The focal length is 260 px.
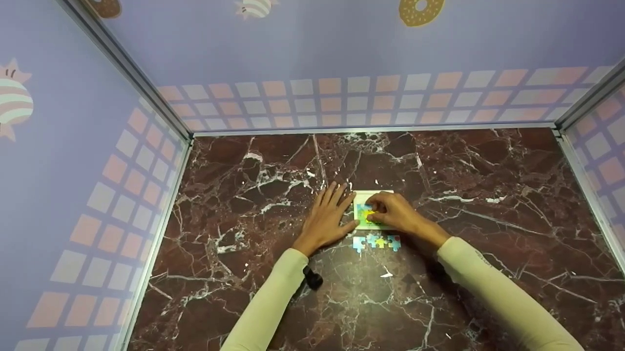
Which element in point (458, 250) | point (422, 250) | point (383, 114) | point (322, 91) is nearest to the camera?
point (458, 250)

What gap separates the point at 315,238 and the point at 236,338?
254mm

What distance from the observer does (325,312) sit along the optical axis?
581 millimetres

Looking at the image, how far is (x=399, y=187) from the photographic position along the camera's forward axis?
70.8cm

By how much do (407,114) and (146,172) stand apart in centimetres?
78.9

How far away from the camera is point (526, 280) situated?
57.5 centimetres

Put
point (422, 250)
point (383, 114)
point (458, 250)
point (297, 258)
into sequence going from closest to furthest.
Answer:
1. point (458, 250)
2. point (297, 258)
3. point (422, 250)
4. point (383, 114)

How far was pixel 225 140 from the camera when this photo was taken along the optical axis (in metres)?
0.848

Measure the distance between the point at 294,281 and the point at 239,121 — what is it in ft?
1.804

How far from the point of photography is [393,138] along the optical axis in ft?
2.586

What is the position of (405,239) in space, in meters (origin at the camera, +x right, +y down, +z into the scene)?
(0.226, 0.149, 0.642)

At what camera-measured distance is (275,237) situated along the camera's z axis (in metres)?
0.673

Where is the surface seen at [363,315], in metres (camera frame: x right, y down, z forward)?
(0.109, 0.302, 0.572)

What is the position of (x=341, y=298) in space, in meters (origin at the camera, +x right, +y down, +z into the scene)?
(0.062, 0.273, 0.592)

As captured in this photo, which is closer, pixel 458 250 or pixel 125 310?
pixel 458 250

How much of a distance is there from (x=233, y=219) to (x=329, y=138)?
0.377 meters

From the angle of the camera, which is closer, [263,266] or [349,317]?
[349,317]

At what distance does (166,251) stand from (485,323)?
77.6 centimetres

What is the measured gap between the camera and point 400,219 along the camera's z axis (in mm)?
578

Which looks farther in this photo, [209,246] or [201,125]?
[201,125]

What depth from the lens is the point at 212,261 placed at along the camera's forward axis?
0.657 meters

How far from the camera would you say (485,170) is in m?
0.711

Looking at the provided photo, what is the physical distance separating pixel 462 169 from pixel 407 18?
421 millimetres
